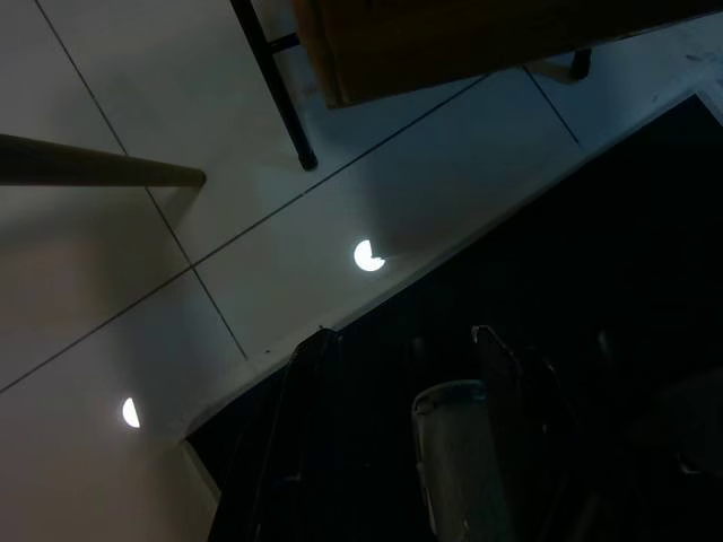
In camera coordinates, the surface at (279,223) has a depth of 73 centimetres.
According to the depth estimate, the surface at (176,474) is 73 centimetres from the camera.
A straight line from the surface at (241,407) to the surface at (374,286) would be 28 centimetres long.
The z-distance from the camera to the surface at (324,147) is 71 centimetres.
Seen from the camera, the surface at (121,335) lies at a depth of 75 centimetres.
